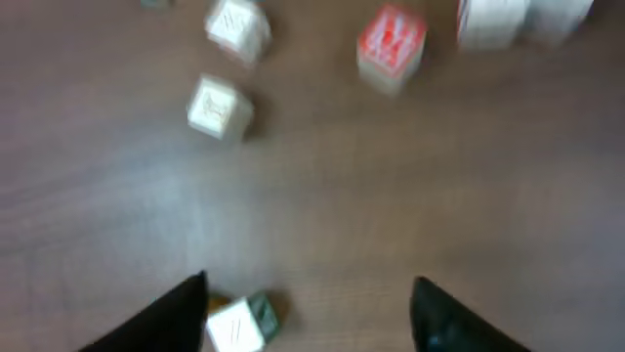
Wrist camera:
- Depth reading at the white-and-green cube at (239, 325)? Roughly is fine.
- approx. 193 mm
- To aim at the white-and-green cube at (239, 325), where should the TCP go, across and up or down? Roughly is fine.
- left: 43 mm / down: 92 mm
